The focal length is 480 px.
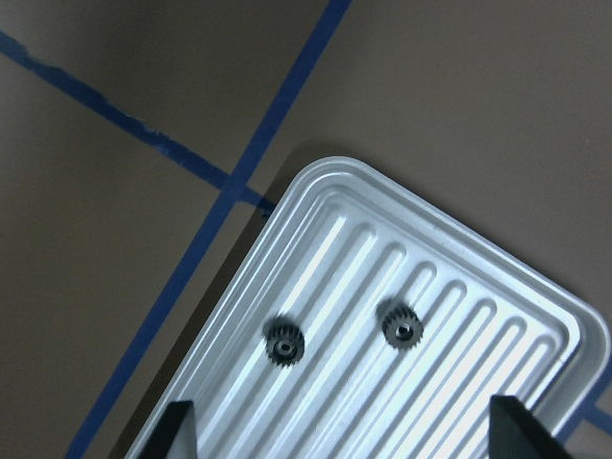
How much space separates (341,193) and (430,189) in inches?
1.93

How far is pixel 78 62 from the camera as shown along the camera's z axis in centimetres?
25.8

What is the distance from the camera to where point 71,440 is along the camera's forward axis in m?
0.29

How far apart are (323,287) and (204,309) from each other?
70 mm

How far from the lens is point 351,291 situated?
274 mm

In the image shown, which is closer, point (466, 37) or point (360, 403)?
point (466, 37)

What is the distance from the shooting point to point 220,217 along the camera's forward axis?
0.885 ft

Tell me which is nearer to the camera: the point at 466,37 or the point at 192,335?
the point at 466,37

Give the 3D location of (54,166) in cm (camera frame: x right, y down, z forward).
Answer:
(-13.9, -3.5, 26.7)

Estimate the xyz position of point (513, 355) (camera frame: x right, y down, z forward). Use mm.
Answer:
(119, 72, 278)

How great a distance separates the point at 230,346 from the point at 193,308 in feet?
0.10

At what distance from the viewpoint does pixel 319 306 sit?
0.904 ft

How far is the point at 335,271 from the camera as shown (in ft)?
0.89

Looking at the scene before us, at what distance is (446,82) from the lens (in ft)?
0.84

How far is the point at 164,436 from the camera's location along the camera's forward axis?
0.12 meters

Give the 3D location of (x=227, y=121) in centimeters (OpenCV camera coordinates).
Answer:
(-4.3, -5.8, 26.2)

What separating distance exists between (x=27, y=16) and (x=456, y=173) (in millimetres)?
244

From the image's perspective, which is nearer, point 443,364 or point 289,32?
point 289,32

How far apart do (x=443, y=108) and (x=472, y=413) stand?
176mm

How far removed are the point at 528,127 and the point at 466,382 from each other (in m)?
0.15

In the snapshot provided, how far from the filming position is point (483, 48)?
0.25 m
